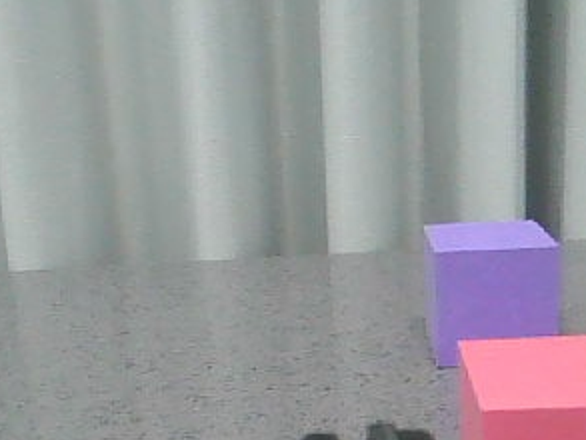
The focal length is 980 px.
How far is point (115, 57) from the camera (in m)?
0.71
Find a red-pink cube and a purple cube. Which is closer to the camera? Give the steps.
Red-pink cube: pixel (575, 423), depth: about 28.6 cm
Purple cube: pixel (491, 269), depth: about 47.4 cm
Depths: 28.6 < 47.4
Closer: red-pink cube
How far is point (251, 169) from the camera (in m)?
0.72
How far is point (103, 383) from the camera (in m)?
0.49
